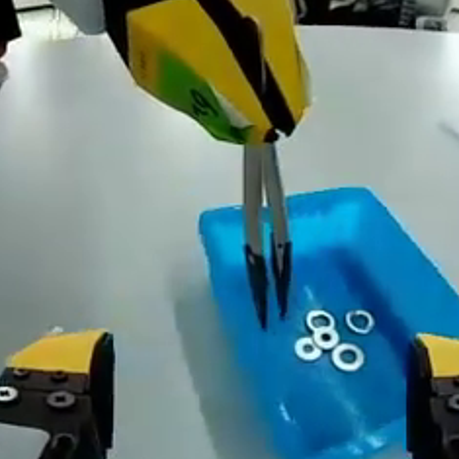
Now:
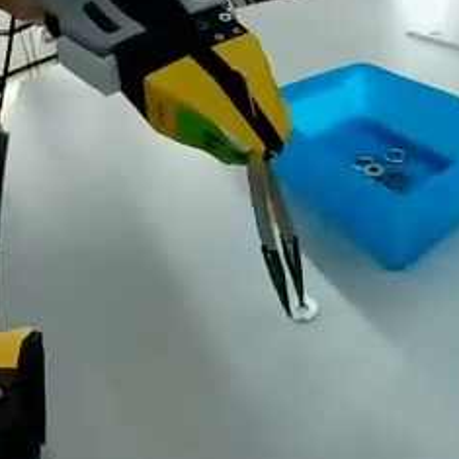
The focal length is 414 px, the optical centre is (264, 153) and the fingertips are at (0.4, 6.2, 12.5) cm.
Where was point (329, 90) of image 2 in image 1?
[319, 215]
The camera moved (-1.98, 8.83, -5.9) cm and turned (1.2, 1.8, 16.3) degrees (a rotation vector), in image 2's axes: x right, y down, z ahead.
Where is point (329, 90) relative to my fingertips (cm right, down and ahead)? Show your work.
Same point in image 1: (319, 215)
Lens distortion: small
With the camera's turn undone = (319, 215) rotated by (-1.2, -1.8, -16.3) degrees = (322, 207)
Parallax in y = 207 - 90 = 117 px
Pixels from centre = 207 - 153 = 54 px
Depth = (focal length * move down - pixels from centre * move ahead) / parallax = (414 * 8.83 - 54 * (-5.9)) / 117 = (3655.62 - (-318.6)) / 117 = 3974.22 / 117 = 34.0 cm
Right of the camera = (x - centre x) * depth / focal length = (329 - 264) * 34.0 / 414 = 5.3 cm
Down from the camera = (y - centre y) * depth / focal length = (90 - 153) * 34.0 / 414 = -5.2 cm
From the fingertips = (right, down, depth) - fingertips = (5.3, -5.2, 34.0) - (0.4, 6.2, 12.5) = (4.9, -11.4, 21.5) cm
Between the fingers? no
